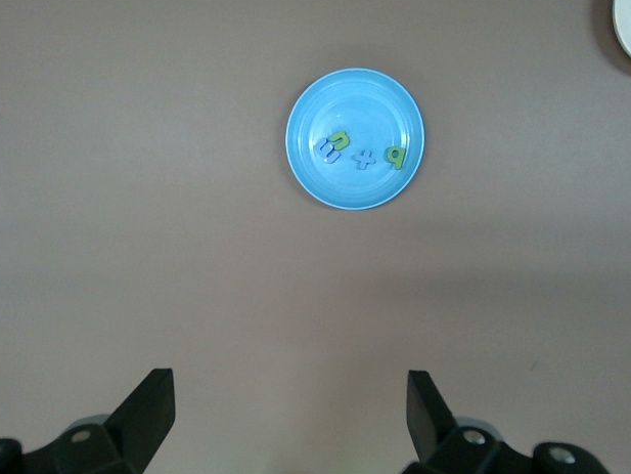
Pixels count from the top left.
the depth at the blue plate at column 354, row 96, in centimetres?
57.8 cm.
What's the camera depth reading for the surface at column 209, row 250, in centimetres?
62.9 cm.
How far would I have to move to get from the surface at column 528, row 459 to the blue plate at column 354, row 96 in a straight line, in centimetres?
54.3 cm.
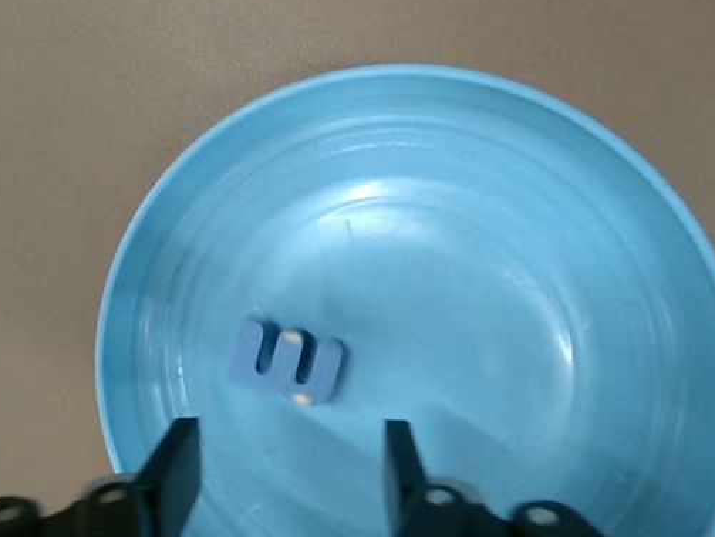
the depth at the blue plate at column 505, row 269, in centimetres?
18.0 cm.
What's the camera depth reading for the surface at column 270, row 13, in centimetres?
18.8 cm.
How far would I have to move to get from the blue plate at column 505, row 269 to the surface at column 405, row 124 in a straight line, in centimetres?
5.6 cm.
